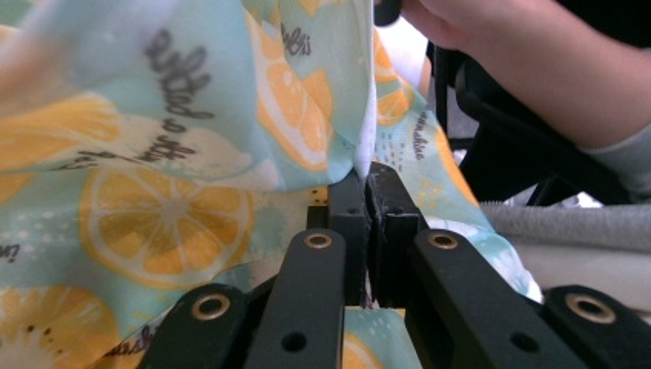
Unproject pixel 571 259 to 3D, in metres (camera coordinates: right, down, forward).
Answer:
(0.198, 0.060, 0.265)

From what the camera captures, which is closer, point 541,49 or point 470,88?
point 541,49

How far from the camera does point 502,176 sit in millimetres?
341

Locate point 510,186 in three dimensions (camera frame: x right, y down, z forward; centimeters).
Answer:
(19.1, 0.2, 34.3)

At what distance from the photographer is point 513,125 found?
0.296 meters

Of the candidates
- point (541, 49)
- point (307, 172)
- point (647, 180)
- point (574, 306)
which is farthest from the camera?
point (647, 180)

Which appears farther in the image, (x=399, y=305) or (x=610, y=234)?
(x=610, y=234)

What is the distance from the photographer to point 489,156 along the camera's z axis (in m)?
0.336

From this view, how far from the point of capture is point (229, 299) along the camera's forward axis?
0.201 ft

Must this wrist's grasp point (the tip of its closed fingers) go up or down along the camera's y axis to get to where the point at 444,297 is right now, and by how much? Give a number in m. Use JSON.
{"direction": "down", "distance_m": 0.019}

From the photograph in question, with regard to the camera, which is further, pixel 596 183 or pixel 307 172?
pixel 596 183

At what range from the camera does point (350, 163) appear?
12.4cm

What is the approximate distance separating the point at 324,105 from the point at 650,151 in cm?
27.9

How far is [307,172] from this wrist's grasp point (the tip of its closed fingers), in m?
0.018

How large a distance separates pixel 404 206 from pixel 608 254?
10.05 inches

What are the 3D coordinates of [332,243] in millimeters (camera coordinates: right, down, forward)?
(1, 13, 75)

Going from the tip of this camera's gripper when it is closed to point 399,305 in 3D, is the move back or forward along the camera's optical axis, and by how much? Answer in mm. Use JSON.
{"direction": "back", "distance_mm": 22}

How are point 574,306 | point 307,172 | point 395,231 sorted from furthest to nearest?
1. point 307,172
2. point 395,231
3. point 574,306

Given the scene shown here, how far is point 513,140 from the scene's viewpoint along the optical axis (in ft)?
1.006

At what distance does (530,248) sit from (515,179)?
0.264ft

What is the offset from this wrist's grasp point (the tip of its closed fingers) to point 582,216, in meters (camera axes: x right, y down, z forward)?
(0.184, 0.022, 0.138)

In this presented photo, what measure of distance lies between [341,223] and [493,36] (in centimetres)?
20.7

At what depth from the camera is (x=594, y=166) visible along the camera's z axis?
286 millimetres

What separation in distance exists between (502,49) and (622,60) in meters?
0.090

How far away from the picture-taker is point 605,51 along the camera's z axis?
0.772ft

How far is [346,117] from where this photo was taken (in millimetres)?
128
